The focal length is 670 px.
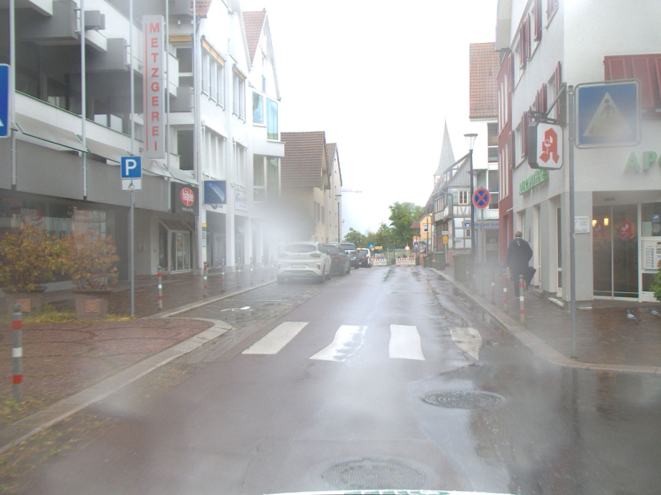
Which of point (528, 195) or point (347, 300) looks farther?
point (528, 195)

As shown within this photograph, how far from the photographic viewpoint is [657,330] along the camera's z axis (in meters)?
10.6

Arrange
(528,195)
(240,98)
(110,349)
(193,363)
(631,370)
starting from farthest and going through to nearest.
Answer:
(240,98)
(528,195)
(110,349)
(193,363)
(631,370)

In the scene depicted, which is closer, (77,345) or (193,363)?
(193,363)

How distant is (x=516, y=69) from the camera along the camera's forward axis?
8737mm

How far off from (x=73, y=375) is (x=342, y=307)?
27.7 ft

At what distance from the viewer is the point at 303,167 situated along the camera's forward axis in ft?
187

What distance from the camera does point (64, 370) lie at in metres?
8.12

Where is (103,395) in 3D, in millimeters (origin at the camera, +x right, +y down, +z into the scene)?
(-2239, 1396, 6703)

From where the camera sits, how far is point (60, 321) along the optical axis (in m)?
12.6

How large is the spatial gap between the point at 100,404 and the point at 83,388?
758 mm

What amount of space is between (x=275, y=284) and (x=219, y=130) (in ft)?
34.4

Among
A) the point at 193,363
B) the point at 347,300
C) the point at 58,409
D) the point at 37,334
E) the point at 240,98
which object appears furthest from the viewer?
the point at 240,98

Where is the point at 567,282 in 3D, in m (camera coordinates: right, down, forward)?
(5.15, 0.72, 14.31)

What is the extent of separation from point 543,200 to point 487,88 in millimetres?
9131

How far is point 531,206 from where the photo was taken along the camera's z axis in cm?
1947

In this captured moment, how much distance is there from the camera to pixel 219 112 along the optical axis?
109 ft

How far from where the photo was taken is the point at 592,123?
863 cm

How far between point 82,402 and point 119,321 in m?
6.63

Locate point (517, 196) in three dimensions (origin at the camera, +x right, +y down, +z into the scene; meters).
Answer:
(6.48, -1.68, 22.78)

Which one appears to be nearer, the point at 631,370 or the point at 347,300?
the point at 631,370

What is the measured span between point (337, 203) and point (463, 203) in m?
19.6

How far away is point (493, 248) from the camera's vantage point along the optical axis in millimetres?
44899
